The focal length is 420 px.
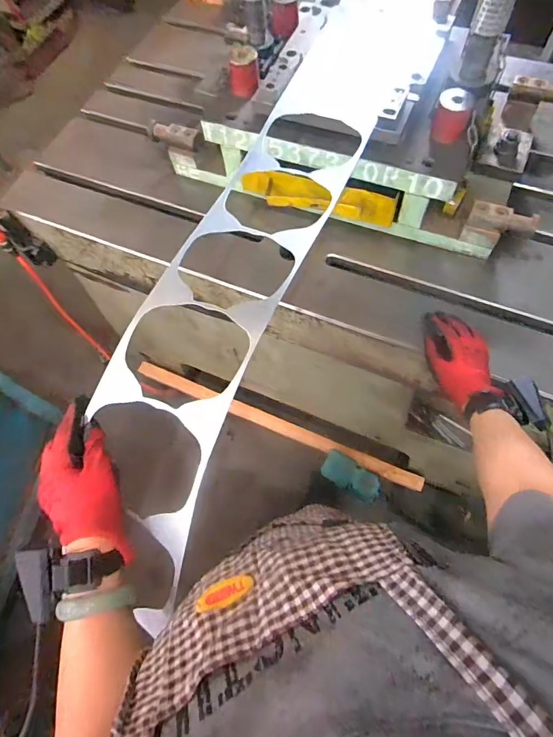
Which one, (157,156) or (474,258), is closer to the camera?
(474,258)

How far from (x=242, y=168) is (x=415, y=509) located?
1252 millimetres

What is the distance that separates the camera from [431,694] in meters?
0.209

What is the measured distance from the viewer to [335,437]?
5.119ft

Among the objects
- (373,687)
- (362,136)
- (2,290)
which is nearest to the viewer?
(373,687)

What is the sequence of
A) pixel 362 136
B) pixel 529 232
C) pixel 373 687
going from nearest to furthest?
pixel 373 687 < pixel 362 136 < pixel 529 232

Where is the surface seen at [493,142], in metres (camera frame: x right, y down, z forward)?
(0.390, -0.405, 0.746)

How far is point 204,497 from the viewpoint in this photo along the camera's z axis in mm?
1484

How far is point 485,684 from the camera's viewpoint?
199 mm

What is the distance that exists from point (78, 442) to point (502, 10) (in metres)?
0.787

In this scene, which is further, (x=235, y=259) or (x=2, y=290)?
(x=2, y=290)

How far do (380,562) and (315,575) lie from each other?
0.163 feet

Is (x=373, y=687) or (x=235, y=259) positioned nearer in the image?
(x=373, y=687)

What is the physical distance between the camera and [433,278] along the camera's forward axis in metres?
0.786

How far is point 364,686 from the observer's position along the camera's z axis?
22.8 centimetres

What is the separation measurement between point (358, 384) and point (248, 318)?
0.786 m

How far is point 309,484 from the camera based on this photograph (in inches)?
56.24

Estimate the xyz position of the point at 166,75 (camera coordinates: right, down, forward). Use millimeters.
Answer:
(-269, -719, 1019)

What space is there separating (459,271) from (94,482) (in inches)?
27.20

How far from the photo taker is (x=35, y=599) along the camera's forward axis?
39.9cm

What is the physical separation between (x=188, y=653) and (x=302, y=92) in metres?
0.723

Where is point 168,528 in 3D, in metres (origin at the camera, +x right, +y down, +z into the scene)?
(-0.113, 0.166, 0.433)

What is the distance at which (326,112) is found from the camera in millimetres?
620
